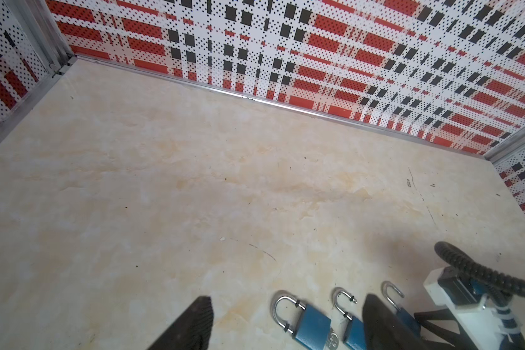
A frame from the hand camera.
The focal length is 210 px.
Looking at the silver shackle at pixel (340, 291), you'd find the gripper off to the left in this shot.
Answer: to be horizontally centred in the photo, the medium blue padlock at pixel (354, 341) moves left.
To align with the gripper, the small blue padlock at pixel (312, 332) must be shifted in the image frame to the left.
